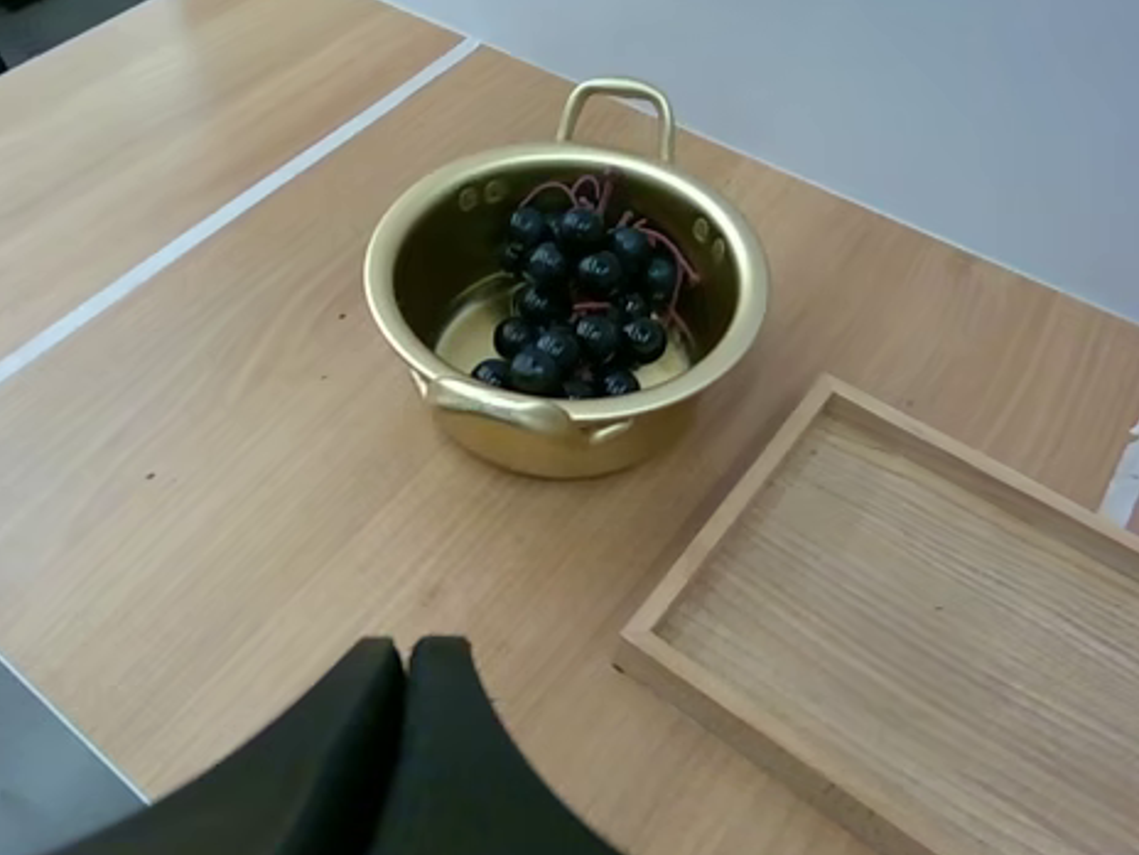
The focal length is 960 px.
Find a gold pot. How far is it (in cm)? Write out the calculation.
Location: (438, 286)
Endpoints: (487, 153), (667, 443)
Apparent size = √((667 − 487)² + (443 − 153)²) = 341 px
Real size ≈ 15.8 cm
Distance from the camera = focal length × real size / apparent size = 960 × 15.8 / 341 = 44.5 cm
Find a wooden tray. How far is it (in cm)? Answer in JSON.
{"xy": [983, 674], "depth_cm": 34.8}
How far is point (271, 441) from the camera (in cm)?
42.6
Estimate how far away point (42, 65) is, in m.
0.616
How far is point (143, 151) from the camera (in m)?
0.558
